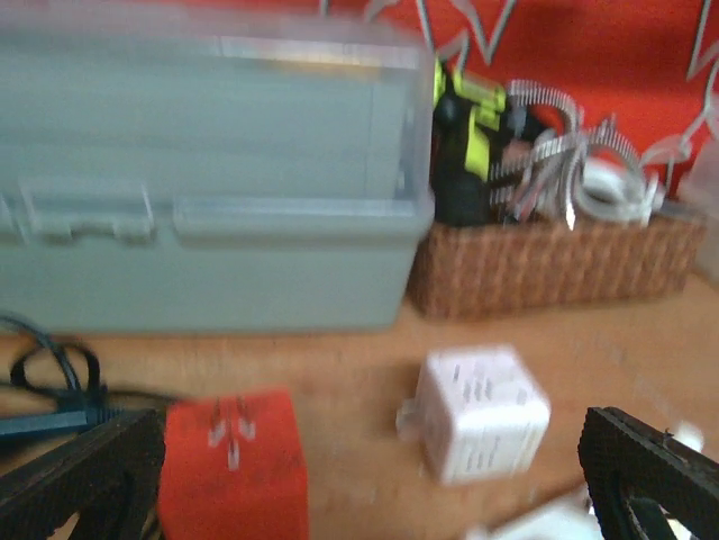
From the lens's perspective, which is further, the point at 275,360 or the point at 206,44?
the point at 275,360

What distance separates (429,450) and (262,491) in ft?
0.362

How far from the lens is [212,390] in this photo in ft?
0.980

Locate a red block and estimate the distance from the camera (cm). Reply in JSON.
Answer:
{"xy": [230, 467], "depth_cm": 18.8}

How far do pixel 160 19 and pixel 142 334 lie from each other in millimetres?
218

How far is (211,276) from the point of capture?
11.80 inches

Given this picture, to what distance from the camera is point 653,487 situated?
0.071m

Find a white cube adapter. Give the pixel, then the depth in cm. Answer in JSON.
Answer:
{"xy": [483, 411], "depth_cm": 22.8}

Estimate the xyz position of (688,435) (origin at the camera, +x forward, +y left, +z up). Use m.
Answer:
(0.202, -0.150, -0.075)

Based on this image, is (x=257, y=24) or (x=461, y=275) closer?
(x=257, y=24)

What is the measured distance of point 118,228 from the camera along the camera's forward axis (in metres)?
0.268

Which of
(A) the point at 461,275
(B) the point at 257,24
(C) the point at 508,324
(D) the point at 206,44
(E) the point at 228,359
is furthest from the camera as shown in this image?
(C) the point at 508,324

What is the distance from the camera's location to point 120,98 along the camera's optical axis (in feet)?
0.804

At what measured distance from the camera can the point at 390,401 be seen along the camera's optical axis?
0.303 m

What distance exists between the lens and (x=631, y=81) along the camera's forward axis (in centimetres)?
49.3

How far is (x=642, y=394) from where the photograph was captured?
0.324 meters

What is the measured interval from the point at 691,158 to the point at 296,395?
1.867ft

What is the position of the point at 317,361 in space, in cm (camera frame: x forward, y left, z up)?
(33.0, 3.7, -6.5)

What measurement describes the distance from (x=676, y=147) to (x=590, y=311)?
29.0 centimetres
